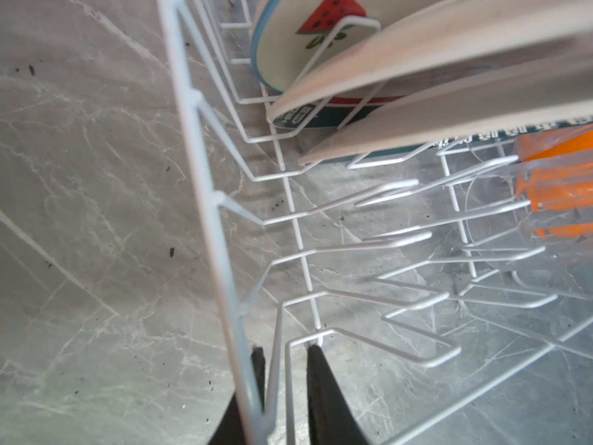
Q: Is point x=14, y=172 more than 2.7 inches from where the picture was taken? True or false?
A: True
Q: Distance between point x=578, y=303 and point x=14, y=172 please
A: Around 20.4 inches
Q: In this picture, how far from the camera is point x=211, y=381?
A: Around 6.1 inches
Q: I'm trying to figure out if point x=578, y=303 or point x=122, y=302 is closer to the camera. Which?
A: Point x=122, y=302
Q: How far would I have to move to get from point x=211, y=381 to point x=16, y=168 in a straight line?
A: Around 6.4 inches
